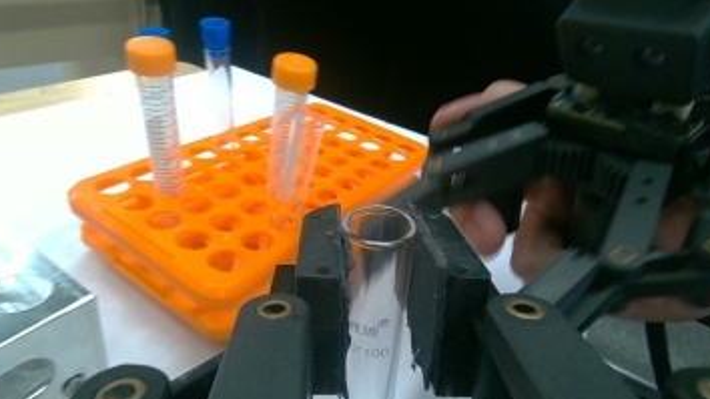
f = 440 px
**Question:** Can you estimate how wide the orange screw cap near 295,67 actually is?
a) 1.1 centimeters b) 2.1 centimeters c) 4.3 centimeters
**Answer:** b)

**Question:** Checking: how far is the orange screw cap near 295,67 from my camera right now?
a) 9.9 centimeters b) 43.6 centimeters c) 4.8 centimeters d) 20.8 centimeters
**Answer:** d)

